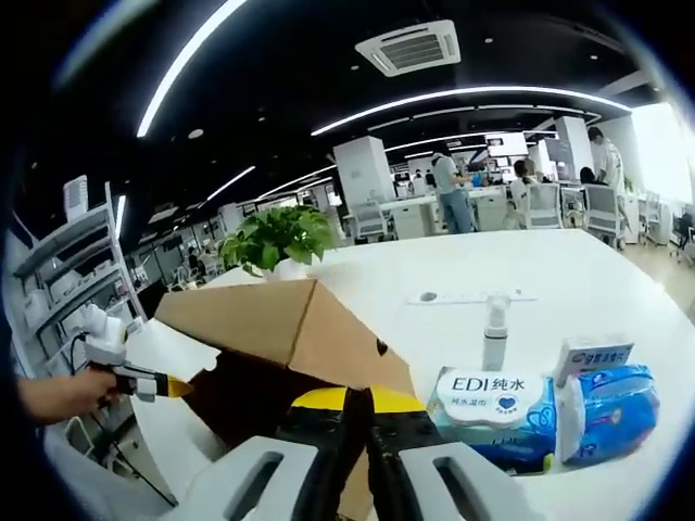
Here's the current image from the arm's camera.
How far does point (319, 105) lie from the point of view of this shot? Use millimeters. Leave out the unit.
2803

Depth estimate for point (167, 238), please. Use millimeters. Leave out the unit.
4511

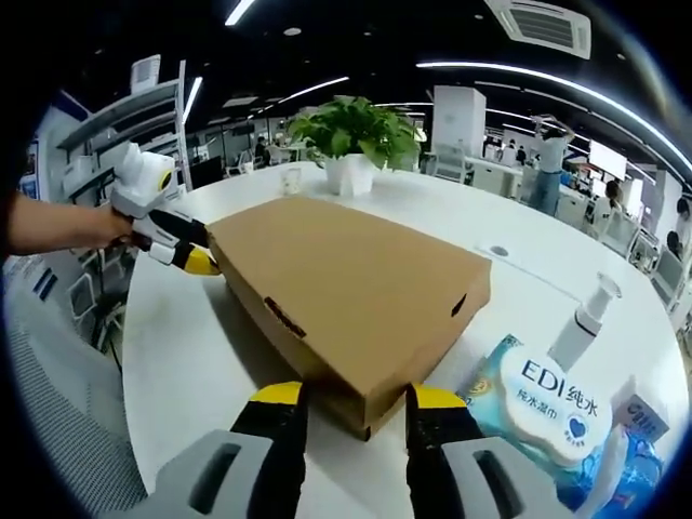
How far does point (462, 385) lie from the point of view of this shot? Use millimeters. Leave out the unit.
172

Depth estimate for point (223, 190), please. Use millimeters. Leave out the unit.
888

